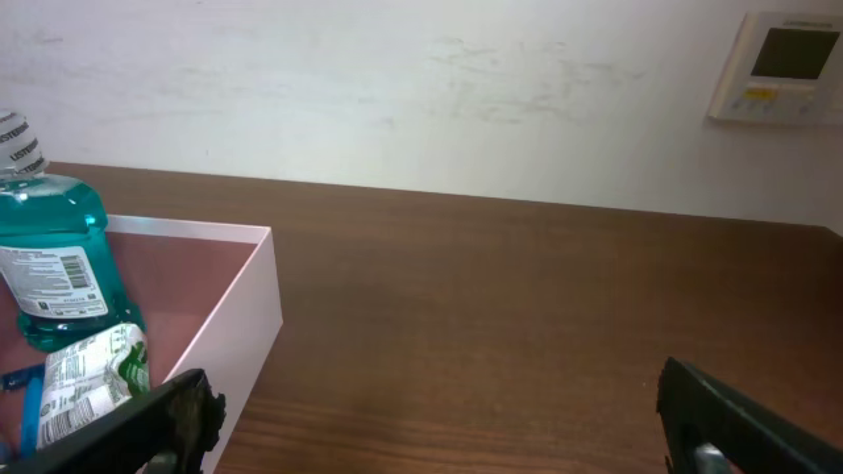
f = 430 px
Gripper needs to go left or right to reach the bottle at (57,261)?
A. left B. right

A

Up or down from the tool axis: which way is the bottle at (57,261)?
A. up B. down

B

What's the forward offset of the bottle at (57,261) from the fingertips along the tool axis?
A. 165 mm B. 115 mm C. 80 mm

A

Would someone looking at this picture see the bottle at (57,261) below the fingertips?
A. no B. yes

A

